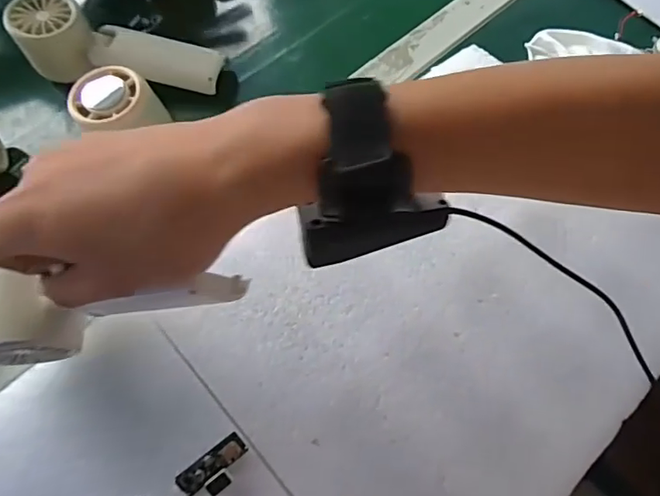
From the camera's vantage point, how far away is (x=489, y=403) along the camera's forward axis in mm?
315

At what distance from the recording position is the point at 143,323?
0.370m

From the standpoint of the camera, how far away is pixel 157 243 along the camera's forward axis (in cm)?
22.7

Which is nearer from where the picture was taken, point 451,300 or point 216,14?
point 451,300

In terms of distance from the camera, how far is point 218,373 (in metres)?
0.350

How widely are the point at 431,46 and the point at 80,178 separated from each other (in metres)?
0.354

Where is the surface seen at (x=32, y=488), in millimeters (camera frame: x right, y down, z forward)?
(-159, 133, 343)

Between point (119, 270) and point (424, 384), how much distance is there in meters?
0.182

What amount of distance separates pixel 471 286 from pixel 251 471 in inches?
6.72

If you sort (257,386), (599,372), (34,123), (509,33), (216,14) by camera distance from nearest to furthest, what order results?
(599,372) → (257,386) → (509,33) → (34,123) → (216,14)

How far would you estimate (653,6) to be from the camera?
0.449 metres

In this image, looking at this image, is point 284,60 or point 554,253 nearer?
point 554,253

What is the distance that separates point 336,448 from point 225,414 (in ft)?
0.229

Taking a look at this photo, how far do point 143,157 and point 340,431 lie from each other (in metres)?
0.194

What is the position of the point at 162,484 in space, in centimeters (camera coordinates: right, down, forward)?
(-8.8, 13.1, 32.9)

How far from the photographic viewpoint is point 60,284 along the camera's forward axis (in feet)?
0.853

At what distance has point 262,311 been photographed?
1.181 ft

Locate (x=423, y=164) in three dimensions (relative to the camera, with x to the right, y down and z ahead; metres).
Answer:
(0.039, -0.034, 0.207)

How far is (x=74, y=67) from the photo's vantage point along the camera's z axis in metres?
0.500

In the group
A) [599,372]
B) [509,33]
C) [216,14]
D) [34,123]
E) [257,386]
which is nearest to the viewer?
[599,372]

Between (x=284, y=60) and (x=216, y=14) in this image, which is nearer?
(x=284, y=60)

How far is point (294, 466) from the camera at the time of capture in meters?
0.319

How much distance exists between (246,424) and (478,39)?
14.89 inches
